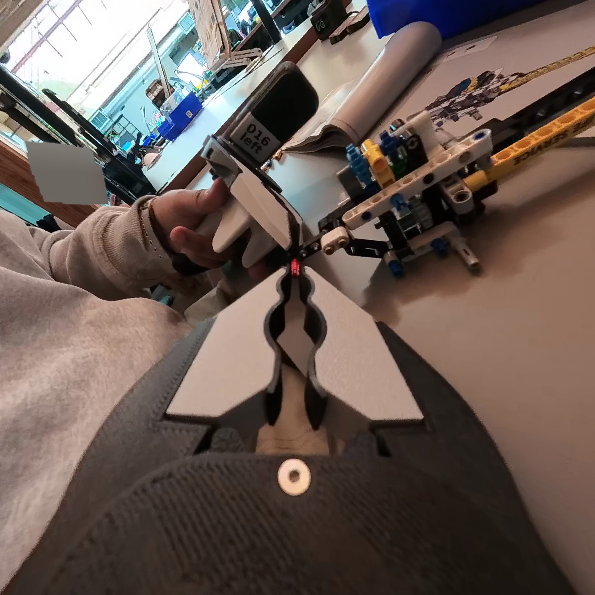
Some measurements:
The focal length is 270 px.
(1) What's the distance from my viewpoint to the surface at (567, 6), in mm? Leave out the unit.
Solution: 183
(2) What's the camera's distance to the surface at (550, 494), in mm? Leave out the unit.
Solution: 80
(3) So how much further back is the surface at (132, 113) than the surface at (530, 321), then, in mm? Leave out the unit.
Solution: 4481
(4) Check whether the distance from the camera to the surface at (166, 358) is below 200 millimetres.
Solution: yes
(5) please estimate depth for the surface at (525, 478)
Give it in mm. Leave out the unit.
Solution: 84
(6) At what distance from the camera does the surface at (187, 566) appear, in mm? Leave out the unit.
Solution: 41
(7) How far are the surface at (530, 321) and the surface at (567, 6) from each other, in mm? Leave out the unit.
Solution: 247
